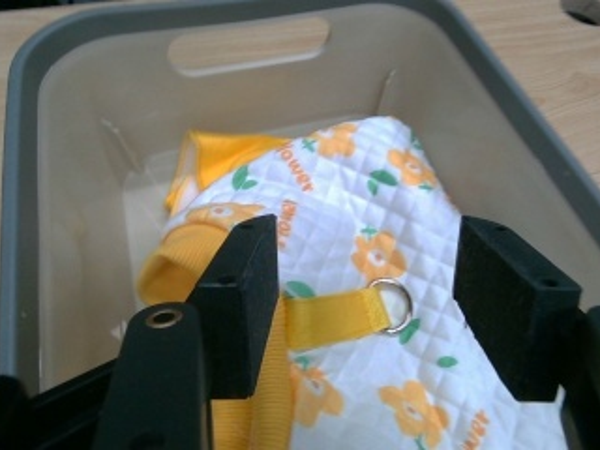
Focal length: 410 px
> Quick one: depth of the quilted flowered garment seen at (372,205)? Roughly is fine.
0.20m
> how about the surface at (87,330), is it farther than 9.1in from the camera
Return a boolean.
false
